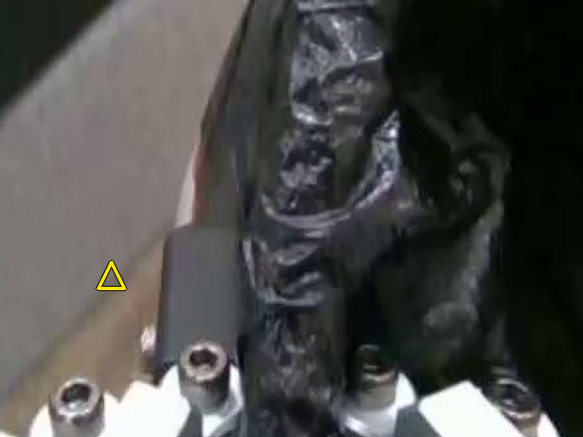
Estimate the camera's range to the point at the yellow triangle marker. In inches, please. 19.9
